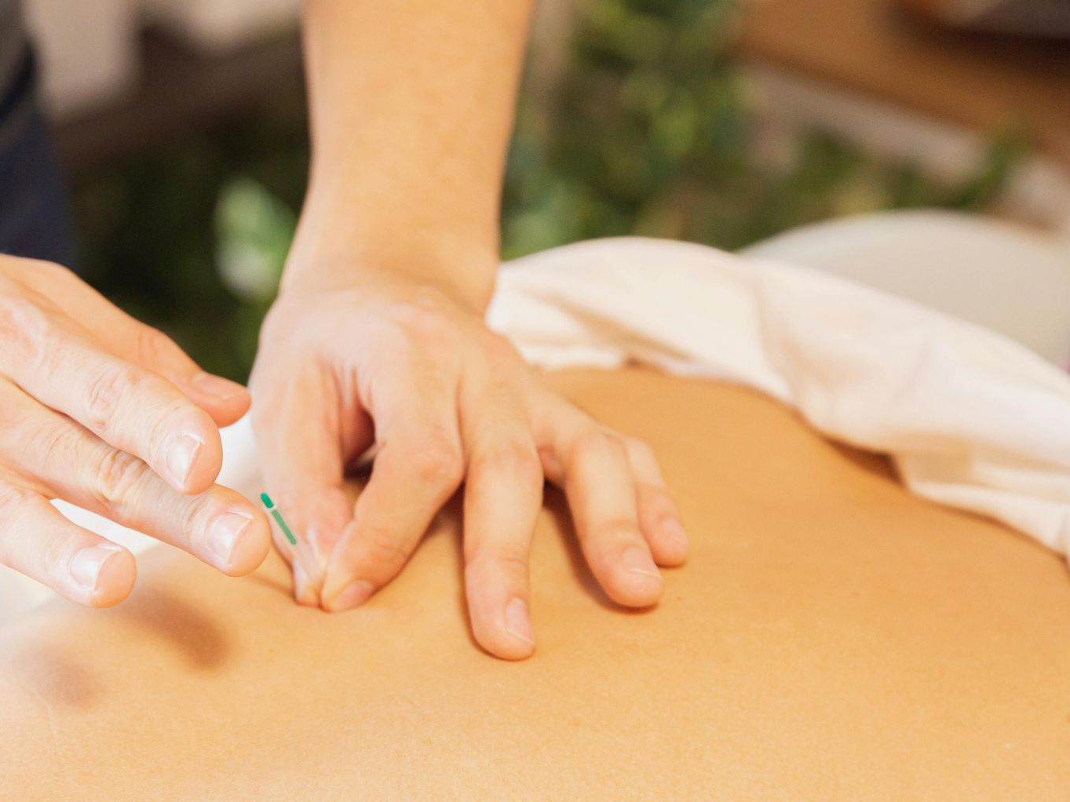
(1) How far away from the viewer does the acupuncture needle sit in centimeters?
Solution: The scene depth at the acupuncture needle is 44.8 centimeters.
